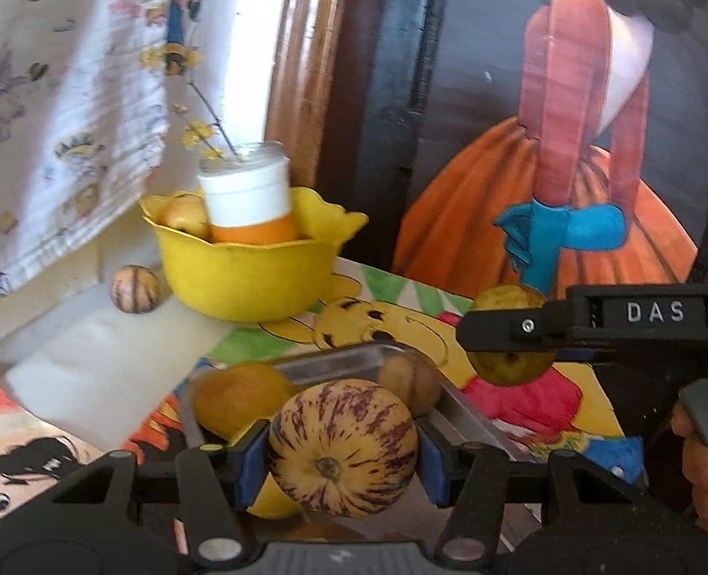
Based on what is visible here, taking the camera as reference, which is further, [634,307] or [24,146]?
[24,146]

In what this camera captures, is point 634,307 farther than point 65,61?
No

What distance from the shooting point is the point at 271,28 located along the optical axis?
446mm

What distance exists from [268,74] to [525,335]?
1.508ft

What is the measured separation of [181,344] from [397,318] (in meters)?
0.228

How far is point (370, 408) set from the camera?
12.2cm

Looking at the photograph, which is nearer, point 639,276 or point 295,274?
point 295,274

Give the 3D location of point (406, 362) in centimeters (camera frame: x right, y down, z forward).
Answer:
(3.8, 5.4, 29.9)

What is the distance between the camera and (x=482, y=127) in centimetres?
64.4

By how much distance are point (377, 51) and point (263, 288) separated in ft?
1.668

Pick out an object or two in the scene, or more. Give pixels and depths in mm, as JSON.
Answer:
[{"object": "pale fruit", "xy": [185, 213], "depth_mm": 368}, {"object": "pear", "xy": [510, 368], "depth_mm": 182}, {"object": "yellow bowl", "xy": [249, 275], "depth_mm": 335}, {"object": "small striped fruit", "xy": [135, 289], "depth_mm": 359}, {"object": "white-capped orange bottle", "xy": [249, 202], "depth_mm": 346}, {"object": "orange-yellow fruit", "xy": [241, 396], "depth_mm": 234}]

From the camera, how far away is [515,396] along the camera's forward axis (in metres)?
0.349

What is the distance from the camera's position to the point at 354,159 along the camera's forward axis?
711 millimetres

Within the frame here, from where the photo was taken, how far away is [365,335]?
1.366ft

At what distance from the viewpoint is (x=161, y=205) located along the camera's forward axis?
1.237ft

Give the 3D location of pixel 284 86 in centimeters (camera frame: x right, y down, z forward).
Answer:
(-8.3, -25.0, 46.7)

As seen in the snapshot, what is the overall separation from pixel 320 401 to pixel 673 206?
0.808 m

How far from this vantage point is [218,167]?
0.336 metres
